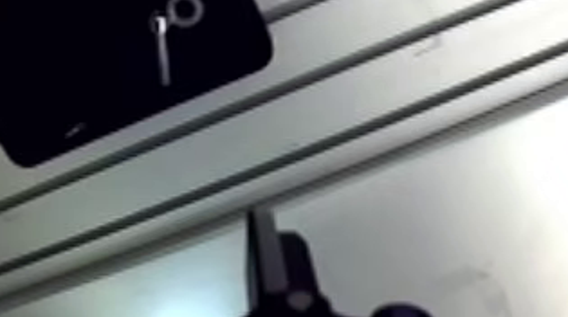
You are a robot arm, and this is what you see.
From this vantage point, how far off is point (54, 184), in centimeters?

roughly 49.3 cm

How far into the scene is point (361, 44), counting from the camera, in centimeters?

roughly 45.6 cm

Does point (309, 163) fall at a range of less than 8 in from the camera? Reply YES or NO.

NO

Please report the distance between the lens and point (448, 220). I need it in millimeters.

roughly 510 mm

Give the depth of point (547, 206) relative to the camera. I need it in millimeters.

roughly 510 mm

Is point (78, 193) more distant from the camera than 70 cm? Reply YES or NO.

NO

